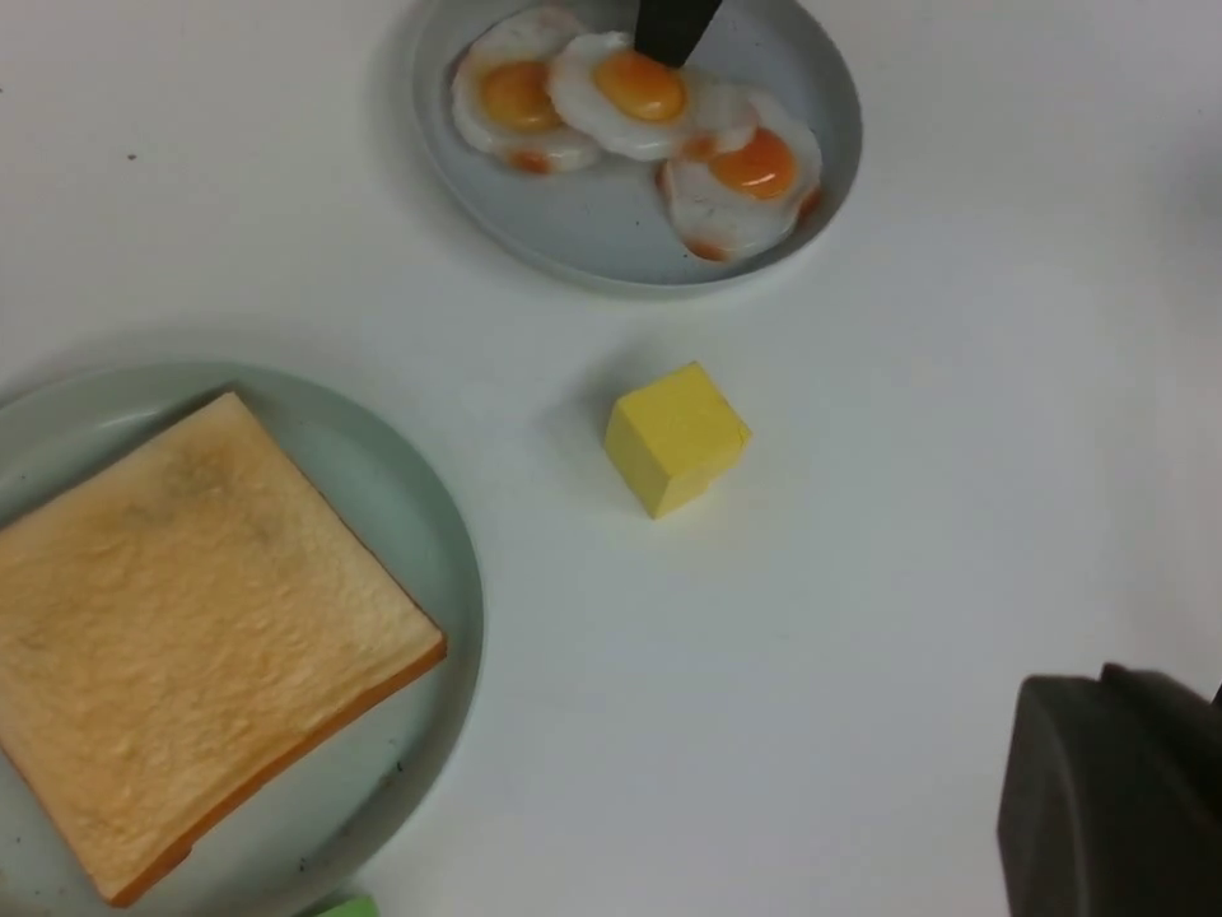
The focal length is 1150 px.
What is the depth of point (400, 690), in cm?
36.3
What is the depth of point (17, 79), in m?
0.444
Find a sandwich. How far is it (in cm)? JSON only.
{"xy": [173, 625], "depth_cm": 34.3}
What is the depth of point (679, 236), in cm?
46.0
